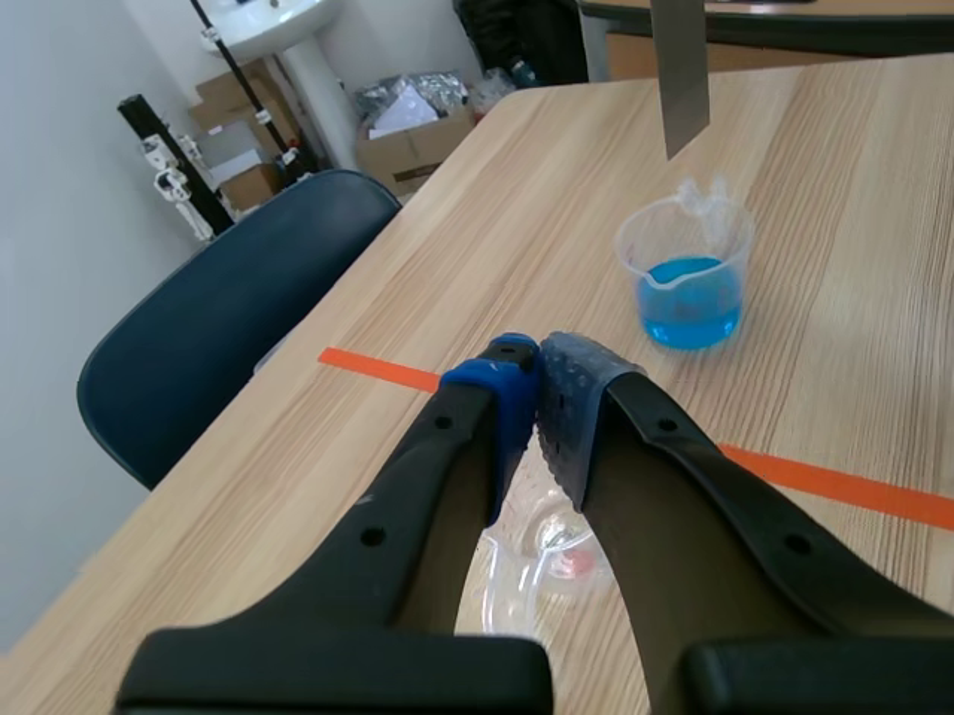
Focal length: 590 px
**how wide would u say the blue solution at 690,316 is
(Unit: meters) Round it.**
0.07 meters

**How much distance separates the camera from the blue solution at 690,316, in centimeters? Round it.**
Its depth is about 41 centimeters.

